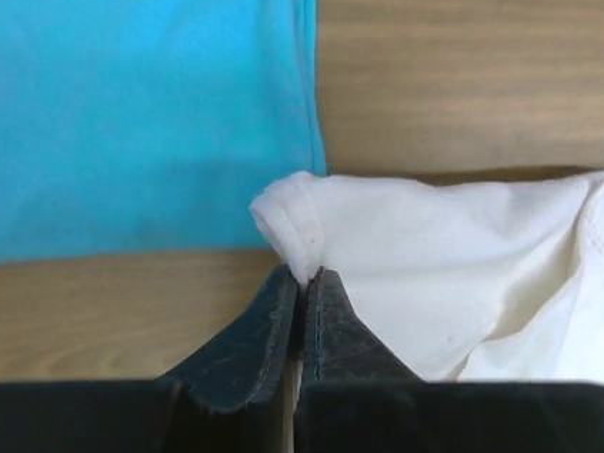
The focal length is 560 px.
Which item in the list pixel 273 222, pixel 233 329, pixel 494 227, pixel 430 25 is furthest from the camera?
pixel 430 25

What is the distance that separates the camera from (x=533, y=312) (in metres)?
0.226

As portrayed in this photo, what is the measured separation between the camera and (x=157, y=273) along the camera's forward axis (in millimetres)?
247

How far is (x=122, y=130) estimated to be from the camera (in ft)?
0.704

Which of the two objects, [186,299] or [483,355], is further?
[186,299]

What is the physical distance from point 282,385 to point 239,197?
0.497 ft

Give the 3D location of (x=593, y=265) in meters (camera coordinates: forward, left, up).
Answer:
(0.232, -0.125, -0.017)

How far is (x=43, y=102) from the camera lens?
21.2 centimetres

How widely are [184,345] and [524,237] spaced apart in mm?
152

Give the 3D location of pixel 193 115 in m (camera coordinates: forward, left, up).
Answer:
(0.216, 0.042, 0.043)

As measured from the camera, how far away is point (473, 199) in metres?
0.212

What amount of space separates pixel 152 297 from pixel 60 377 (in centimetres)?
5.5

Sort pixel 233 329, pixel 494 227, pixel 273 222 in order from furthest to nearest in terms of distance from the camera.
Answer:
pixel 494 227 > pixel 273 222 > pixel 233 329

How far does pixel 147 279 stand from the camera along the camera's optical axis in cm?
24.7

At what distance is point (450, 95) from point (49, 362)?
0.694ft

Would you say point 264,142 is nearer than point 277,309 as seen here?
No

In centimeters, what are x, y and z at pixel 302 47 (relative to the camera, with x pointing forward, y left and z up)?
(22.0, 0.0, 7.1)

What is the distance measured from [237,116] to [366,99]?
5.7 cm

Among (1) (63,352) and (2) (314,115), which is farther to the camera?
(1) (63,352)

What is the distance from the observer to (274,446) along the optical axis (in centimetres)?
6.8

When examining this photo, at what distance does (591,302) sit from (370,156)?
11.5cm

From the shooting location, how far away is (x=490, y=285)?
0.703ft

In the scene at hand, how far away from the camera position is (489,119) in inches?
9.56
